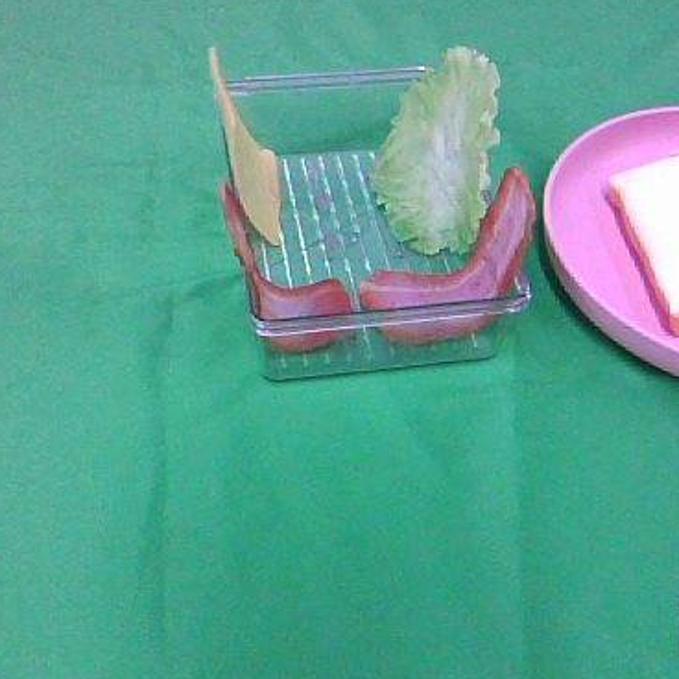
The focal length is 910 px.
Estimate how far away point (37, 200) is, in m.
0.524
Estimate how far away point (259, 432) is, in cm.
42.9
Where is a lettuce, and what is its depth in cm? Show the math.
Location: (430, 179)
Opposite edges: (417, 249), (458, 47)
Apparent size = sqrt((458 - 417)^2 + (249 - 47)^2) = 206 px
Physical size: about 10.9 cm
Distance from the camera = focal length * physical size / apparent size = 910 * 10.9 / 206 = 48.2 cm
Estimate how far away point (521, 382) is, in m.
0.455
